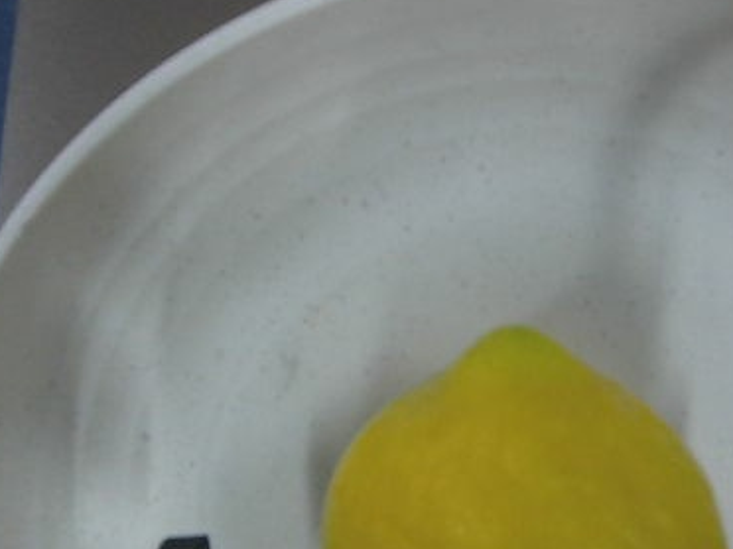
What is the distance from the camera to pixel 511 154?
0.148 metres

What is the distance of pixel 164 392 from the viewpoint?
0.527ft

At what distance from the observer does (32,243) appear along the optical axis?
136mm

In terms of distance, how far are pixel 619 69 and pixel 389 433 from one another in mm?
66

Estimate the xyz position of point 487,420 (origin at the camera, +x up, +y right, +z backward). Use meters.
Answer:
(-0.020, 0.017, -0.129)

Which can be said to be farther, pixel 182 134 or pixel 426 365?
pixel 426 365

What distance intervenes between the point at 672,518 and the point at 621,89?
0.213 feet

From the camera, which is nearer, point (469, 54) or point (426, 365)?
point (469, 54)

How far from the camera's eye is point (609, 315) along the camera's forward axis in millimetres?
154

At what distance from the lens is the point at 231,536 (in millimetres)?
167

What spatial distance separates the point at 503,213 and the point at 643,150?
25mm

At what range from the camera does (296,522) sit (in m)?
0.166

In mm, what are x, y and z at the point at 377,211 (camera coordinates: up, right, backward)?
(10, 2, -151)

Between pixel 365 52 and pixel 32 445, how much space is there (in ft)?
0.277

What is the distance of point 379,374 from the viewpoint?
0.159 m

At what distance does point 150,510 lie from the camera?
166 mm

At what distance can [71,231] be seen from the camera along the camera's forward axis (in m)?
0.140

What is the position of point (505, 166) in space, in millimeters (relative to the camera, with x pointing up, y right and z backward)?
(18, 23, -148)

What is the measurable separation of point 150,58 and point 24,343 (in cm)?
5.0

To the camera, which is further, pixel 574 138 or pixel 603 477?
pixel 574 138

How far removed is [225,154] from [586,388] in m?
0.065
